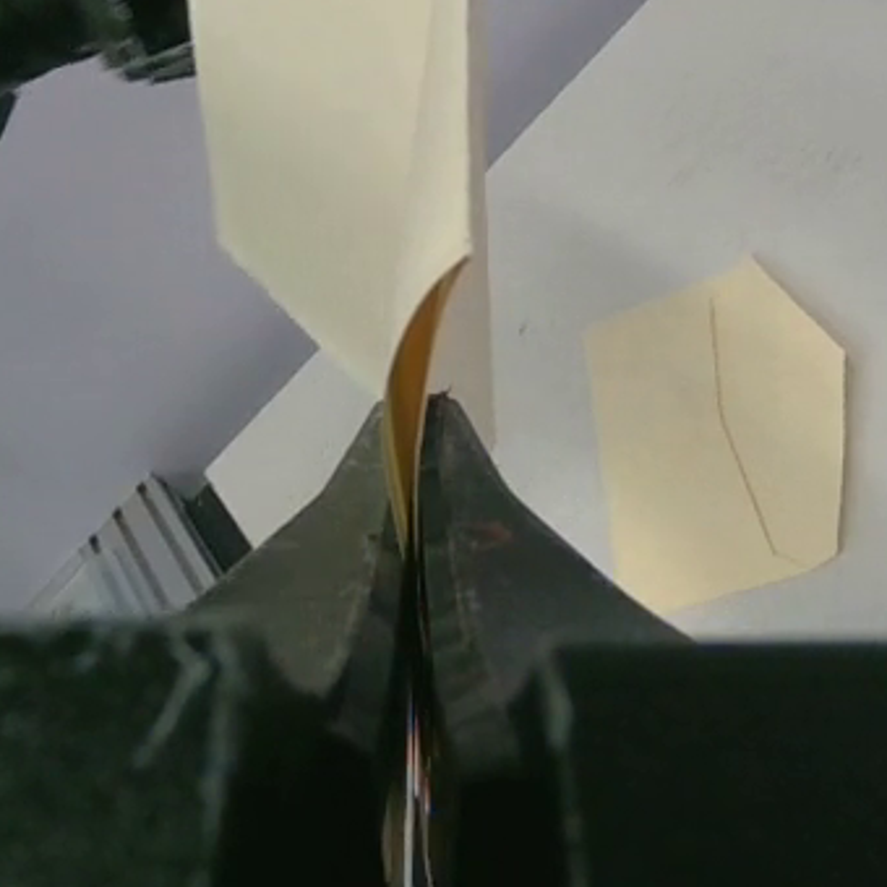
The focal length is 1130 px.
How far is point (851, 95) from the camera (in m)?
0.777
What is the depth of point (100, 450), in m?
0.922
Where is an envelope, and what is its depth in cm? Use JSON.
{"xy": [713, 366], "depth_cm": 70.8}
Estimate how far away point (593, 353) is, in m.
0.771
